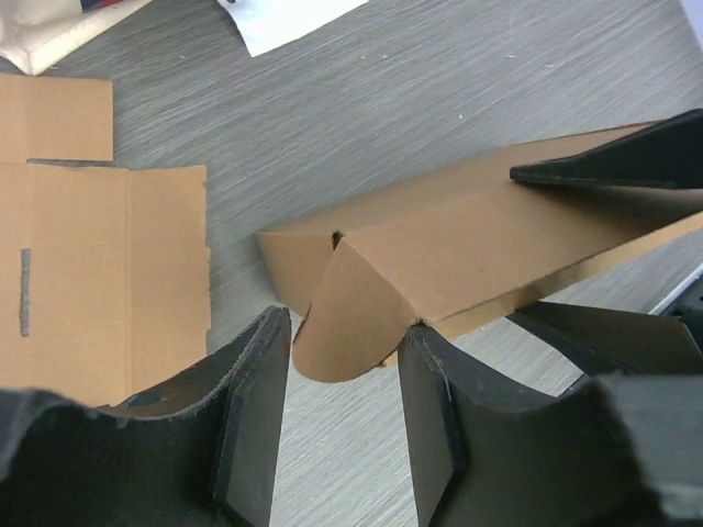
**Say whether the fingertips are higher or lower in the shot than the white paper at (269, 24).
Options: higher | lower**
lower

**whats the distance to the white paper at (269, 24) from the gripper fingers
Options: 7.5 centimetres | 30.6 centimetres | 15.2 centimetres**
30.6 centimetres

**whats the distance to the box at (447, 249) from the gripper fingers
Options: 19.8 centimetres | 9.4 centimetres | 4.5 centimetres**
4.5 centimetres

